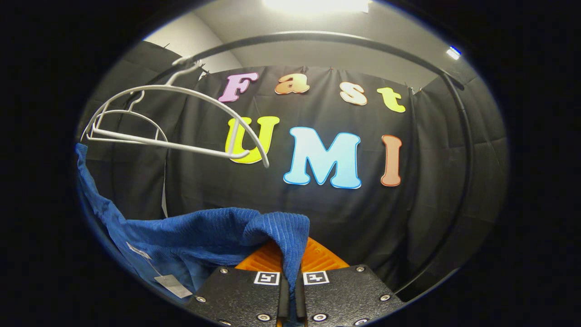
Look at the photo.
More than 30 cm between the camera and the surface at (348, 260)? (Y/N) Y
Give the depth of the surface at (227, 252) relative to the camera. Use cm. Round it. 13 cm
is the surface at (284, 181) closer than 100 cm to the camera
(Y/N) Y
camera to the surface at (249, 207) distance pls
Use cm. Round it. 65 cm
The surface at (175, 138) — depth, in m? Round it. 0.75 m
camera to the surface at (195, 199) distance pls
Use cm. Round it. 67 cm
